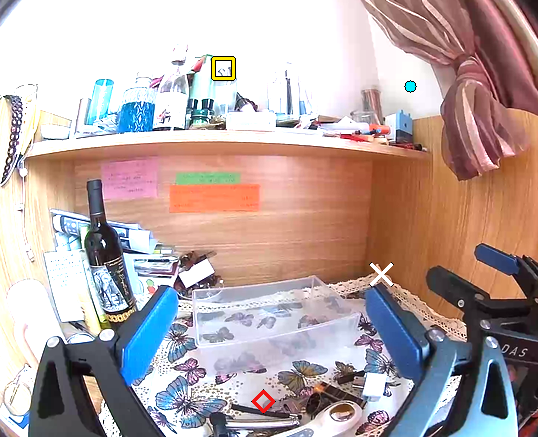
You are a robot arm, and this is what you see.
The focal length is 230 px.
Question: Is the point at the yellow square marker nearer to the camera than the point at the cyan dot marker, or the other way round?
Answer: The point at the yellow square marker

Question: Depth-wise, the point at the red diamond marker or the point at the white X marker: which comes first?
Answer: The point at the red diamond marker

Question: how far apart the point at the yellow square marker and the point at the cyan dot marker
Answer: About 18.6 in

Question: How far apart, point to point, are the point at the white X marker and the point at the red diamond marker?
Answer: About 16.9 in

